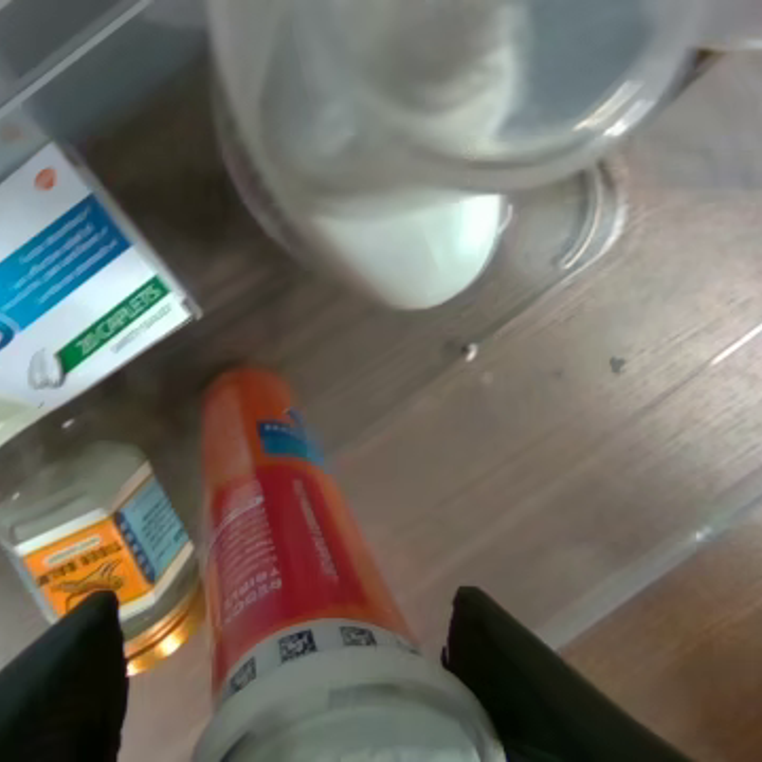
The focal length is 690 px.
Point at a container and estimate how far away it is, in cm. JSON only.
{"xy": [89, 530], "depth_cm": 16.5}
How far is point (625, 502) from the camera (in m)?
0.233
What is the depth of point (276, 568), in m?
0.090
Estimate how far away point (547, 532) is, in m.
0.232
